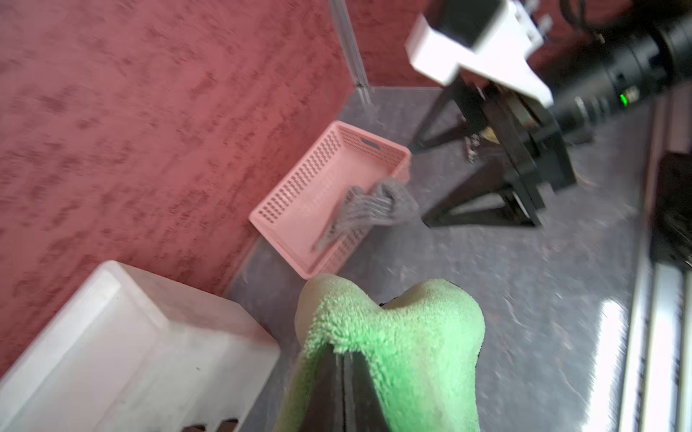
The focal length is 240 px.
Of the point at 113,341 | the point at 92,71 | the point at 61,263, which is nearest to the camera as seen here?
the point at 113,341

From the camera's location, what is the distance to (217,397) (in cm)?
39.5

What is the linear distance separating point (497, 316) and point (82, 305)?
0.645 metres

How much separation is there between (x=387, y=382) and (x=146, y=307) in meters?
0.378

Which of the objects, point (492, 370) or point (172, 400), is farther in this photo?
point (492, 370)

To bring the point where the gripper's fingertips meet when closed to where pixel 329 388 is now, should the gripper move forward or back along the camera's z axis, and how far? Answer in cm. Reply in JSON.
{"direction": "back", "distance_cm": 2.6}

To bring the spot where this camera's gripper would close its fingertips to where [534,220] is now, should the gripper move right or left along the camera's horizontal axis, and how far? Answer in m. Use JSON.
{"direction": "right", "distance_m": 0.138}

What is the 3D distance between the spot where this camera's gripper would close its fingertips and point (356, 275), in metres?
0.436

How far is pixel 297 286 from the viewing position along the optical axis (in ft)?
1.837

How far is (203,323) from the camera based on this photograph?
0.371 m

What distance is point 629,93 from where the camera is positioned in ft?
0.501

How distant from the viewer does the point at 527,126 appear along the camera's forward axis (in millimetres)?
160

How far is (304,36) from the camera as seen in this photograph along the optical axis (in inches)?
26.01

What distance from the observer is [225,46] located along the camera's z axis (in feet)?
1.663

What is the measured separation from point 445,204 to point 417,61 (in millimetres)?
101

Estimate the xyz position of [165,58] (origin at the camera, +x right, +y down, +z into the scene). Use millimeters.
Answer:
(-318, -261, 432)

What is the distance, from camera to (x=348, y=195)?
560 millimetres

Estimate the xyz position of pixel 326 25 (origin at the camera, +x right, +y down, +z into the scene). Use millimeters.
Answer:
(-51, -524, 716)

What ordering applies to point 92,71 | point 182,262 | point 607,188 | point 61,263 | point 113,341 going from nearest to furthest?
point 113,341 → point 92,71 → point 61,263 → point 607,188 → point 182,262

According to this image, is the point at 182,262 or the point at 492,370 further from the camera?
the point at 182,262

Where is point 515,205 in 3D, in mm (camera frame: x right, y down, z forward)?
(129, -6, 182)

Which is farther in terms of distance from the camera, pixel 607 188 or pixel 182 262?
pixel 182 262

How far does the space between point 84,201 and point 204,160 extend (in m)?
0.202

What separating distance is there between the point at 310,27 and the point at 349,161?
14.17 inches

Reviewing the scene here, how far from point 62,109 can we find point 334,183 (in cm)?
50.3

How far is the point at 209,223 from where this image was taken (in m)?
0.575

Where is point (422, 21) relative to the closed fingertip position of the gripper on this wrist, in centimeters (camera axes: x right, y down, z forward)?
(4.9, -16.5, 5.8)
